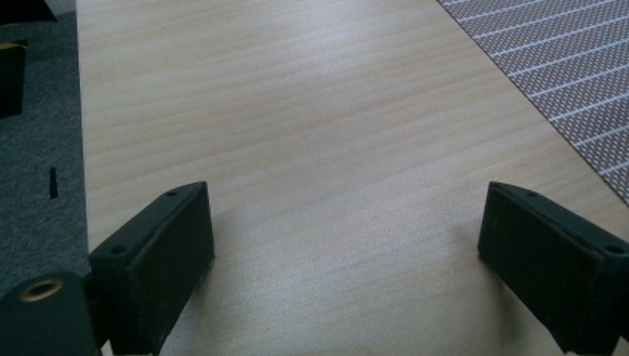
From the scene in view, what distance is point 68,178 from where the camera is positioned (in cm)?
83.0

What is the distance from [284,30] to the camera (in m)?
0.151

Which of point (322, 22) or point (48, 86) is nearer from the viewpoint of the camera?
point (322, 22)

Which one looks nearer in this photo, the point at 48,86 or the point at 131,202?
the point at 131,202

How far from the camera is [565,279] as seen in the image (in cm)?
6.3

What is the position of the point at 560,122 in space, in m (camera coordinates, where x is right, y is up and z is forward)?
(0.096, 0.022, 0.125)

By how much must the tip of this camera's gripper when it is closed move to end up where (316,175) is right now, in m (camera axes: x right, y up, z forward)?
(-0.009, 0.008, 0.001)

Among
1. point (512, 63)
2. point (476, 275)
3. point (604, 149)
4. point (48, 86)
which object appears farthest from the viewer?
point (48, 86)

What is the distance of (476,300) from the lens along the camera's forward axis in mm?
95

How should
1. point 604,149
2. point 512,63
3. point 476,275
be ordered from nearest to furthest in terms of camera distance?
point 476,275
point 604,149
point 512,63

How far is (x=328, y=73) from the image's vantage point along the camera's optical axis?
138 mm

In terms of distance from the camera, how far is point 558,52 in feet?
0.473

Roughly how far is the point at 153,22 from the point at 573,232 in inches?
7.02

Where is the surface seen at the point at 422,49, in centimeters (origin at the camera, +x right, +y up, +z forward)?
(4.8, 5.8, 14.5)

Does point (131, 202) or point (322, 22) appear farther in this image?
point (322, 22)

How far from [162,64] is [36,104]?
3.667ft

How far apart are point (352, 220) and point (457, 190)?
0.039 metres

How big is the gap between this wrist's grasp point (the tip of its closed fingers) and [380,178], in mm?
15

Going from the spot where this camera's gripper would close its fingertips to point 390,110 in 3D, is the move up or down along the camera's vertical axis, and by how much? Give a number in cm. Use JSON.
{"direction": "up", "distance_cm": 3.4}

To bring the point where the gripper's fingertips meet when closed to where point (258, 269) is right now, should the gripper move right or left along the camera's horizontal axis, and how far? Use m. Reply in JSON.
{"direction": "left", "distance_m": 0.027}

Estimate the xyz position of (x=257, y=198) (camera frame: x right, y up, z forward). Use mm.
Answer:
(-20, -7, 110)

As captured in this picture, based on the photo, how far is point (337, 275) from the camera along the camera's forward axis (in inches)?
3.86

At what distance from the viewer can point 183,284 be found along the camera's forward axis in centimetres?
7.2

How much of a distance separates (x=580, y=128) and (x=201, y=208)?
0.142 meters

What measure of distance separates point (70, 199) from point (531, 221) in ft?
3.241

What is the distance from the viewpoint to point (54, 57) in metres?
1.045

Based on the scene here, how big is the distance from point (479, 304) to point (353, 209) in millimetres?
47
